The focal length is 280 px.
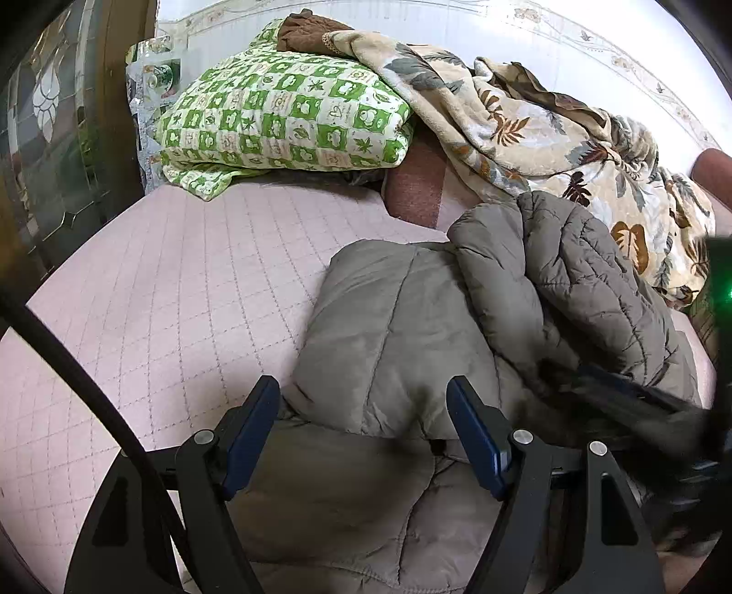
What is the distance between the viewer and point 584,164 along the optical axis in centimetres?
33.6

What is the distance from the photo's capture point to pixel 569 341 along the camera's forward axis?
0.511 ft

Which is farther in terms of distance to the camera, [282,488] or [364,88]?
[364,88]

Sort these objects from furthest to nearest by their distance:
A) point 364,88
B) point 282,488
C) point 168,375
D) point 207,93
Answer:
point 207,93 → point 364,88 → point 168,375 → point 282,488

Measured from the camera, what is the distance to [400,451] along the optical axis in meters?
0.145

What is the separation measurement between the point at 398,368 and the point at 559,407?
0.104 m

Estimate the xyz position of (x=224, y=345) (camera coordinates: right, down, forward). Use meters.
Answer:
(-0.122, 0.035, 0.222)

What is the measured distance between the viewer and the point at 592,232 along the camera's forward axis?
0.201 meters

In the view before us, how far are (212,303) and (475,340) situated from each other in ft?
0.795

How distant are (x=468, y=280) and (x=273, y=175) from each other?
0.441 meters

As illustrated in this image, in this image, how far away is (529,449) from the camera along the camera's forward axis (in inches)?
2.53

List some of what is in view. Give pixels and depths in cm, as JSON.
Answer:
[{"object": "green-and-white checked pillow", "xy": [284, 119], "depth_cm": 33.0}, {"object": "grey-olive quilted puffer jacket", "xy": [394, 329], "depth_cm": 17.3}, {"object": "beige leaf-print blanket", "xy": [526, 124], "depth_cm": 36.7}, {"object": "pink quilted bed", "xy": [174, 283], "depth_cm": 27.0}, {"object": "brown cushion", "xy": [414, 192], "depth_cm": 44.1}]

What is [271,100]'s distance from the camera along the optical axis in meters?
0.321

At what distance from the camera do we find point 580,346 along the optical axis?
153 millimetres

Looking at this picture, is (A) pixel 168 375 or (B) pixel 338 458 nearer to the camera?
(B) pixel 338 458

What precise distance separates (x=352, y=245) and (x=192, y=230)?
267mm

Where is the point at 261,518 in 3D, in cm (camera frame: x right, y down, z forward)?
(-5.3, 10.9, 10.6)

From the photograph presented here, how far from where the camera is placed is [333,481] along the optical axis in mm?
129
